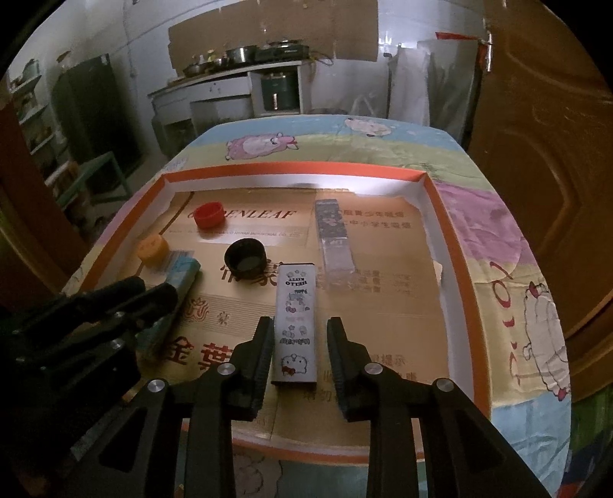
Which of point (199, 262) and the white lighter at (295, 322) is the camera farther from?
point (199, 262)
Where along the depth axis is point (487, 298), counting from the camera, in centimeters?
roughly 14.3 cm
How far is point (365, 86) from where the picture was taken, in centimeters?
roughly 139.5 cm
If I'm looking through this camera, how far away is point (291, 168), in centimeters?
roughly 22.0 cm
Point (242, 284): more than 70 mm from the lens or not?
yes
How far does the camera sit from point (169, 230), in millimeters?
roughly 211 mm
